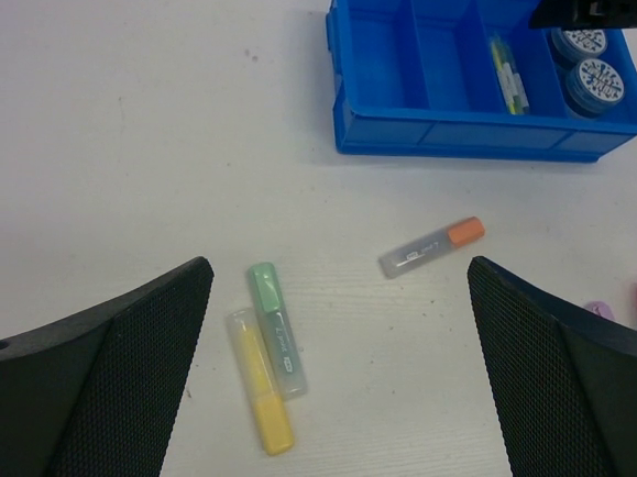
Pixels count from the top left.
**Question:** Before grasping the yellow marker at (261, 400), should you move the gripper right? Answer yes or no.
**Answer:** No.

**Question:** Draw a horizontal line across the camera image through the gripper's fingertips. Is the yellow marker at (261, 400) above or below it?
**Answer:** Below.

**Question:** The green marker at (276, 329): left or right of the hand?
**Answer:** Left.

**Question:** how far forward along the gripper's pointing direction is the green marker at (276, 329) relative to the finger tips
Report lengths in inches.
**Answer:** 3.6 inches.

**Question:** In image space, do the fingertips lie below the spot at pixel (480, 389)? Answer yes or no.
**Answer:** No.

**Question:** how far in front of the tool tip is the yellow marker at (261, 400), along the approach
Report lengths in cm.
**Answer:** 3.8 centimeters.

